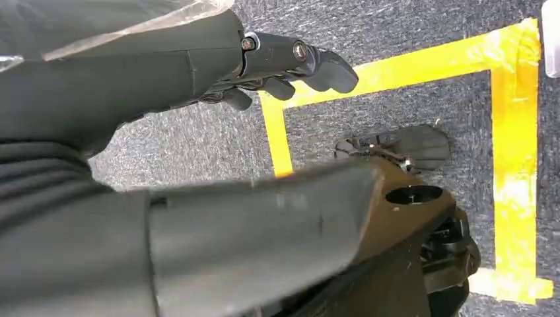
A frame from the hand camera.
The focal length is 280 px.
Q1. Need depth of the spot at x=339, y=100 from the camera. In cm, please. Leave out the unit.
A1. 63.8

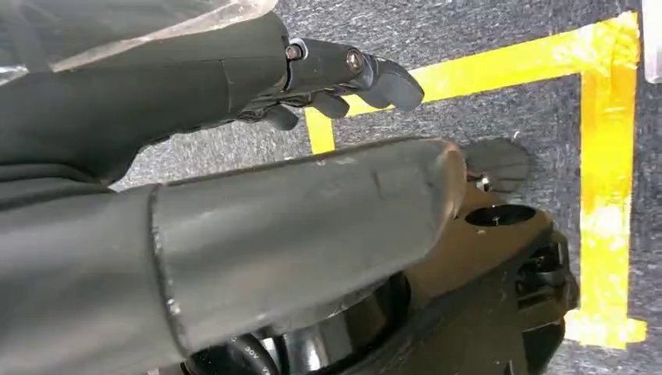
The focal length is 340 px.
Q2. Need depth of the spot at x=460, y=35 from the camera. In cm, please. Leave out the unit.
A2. 54.9

